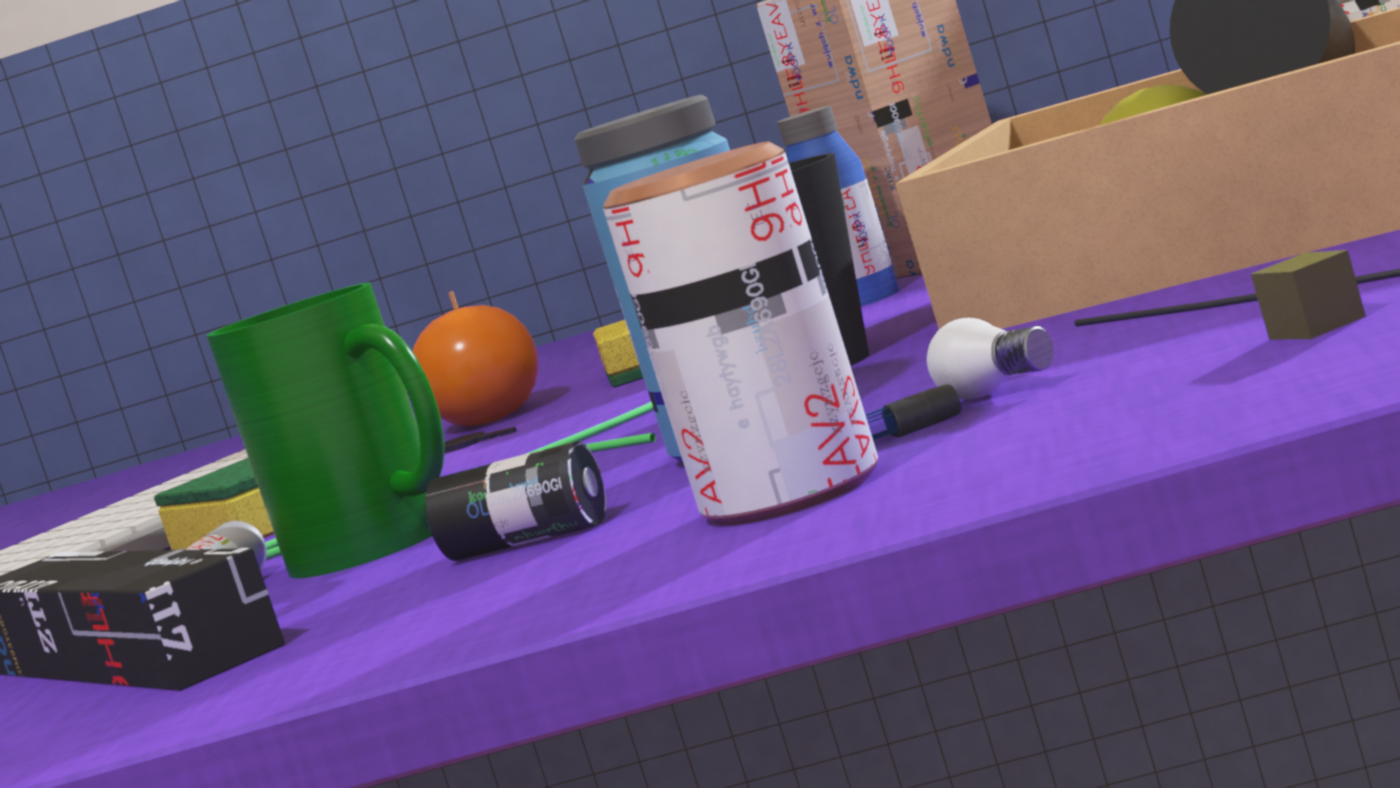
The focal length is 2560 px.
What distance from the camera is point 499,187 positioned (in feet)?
5.445

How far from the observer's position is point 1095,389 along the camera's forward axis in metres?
0.927

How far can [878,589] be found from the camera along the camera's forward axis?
783mm

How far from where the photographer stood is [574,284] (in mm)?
1666

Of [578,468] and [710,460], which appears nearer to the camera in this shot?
[710,460]

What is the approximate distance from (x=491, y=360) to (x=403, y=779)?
49.9cm

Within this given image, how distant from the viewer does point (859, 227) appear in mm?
1359

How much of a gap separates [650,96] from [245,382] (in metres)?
0.645

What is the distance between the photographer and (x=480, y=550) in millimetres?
973

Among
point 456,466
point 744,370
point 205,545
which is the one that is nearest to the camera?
point 744,370

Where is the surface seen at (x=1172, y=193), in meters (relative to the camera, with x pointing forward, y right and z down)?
(1.096, 0.203, -0.086)

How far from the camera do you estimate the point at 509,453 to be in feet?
4.032

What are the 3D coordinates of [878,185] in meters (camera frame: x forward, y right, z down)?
(1.422, 0.099, -0.116)

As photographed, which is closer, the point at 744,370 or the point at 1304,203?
the point at 744,370

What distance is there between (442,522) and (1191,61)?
1.399ft

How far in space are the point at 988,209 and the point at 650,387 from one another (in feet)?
0.632

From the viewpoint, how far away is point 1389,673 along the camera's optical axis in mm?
1657
